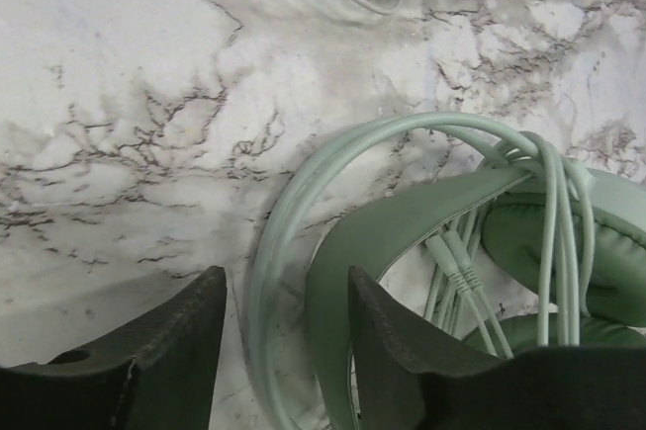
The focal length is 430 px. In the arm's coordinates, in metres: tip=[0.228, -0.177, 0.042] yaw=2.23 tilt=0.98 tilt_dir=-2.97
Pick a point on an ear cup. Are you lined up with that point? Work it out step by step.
Ear cup: at (601, 332)
Spot straight below the gripper: (244, 264)
Error right in the picture ≈ 0.180 m
Error up in the picture ≈ -0.045 m
Picture right, in the arm's axes = (cos(yaw), sin(yaw)) = (cos(2.23), sin(2.23)) = (-0.612, 0.790)
Picture up, in the arm's axes = (-sin(yaw), cos(yaw)) = (-0.790, -0.612)
Move = error right * picture right + error up * picture up = 0.180 * (-0.612, 0.790) + (-0.045) * (-0.790, -0.612) = (-0.075, 0.170) m
New position = tip + move = (0.228, -0.177) + (-0.075, 0.170) = (0.153, -0.007) m
Length of the move = sqrt((-0.075)^2 + 0.170^2) = 0.186 m
Lined up (within 0.02 m)? 0.186 >= 0.02, so no
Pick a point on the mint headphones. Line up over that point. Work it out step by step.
Mint headphones: at (585, 236)
Spot straight below the gripper: (244, 264)
Error right in the picture ≈ 0.131 m
Error up in the picture ≈ 0.010 m
Picture right, in the arm's axes = (cos(yaw), sin(yaw)) = (cos(2.23), sin(2.23)) = (-0.612, 0.790)
Picture up, in the arm's axes = (-sin(yaw), cos(yaw)) = (-0.790, -0.612)
Move = error right * picture right + error up * picture up = 0.131 * (-0.612, 0.790) + 0.010 * (-0.790, -0.612) = (-0.088, 0.097) m
New position = tip + move = (0.228, -0.177) + (-0.088, 0.097) = (0.140, -0.080) m
Length of the move = sqrt((-0.088)^2 + 0.097^2) = 0.131 m
Lined up to begin with (within 0.02 m)? 0.131 >= 0.02, so no
